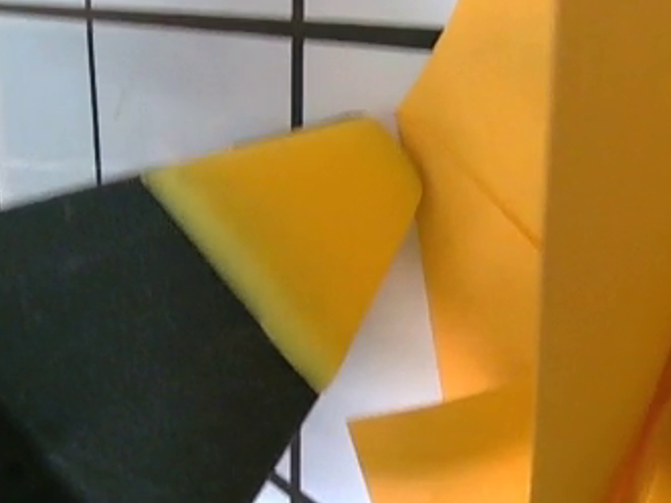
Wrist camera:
Report the point-to-point distance between the spot at pixel x=298, y=77 and the spot at pixel x=401, y=350.
(1) 2.8 cm
(2) 5.6 cm
(3) 1.4 cm
2
Work out how far the spot at pixel x=223, y=223 is from the camera's viewpoint.
(1) 15.1 cm
(2) 6.7 cm
(3) 10.1 cm
(4) 4.5 cm
3
quick q: the spot at pixel x=29, y=83 under 50 cm from the cam?
(1) Yes
(2) No
1
Give me the direct distance from the spot at pixel x=223, y=223 to the spot at pixel x=15, y=279.
(1) 2.5 cm
(2) 1.2 cm
(3) 0.6 cm
(4) 0.3 cm
1
Please estimate how far the spot at pixel x=29, y=83 lies from the spot at pixel x=437, y=126.
(1) 9.0 cm
(2) 4.2 cm
(3) 2.0 cm
(4) 19.4 cm
4
What is the depth value of the spot at pixel x=15, y=279?
(1) 6.7 cm
(2) 10.0 cm
2
What's the camera depth reading for the spot at pixel x=401, y=350?
(1) 6.8 cm
(2) 3.2 cm
(3) 14.4 cm
(4) 30.6 cm
3
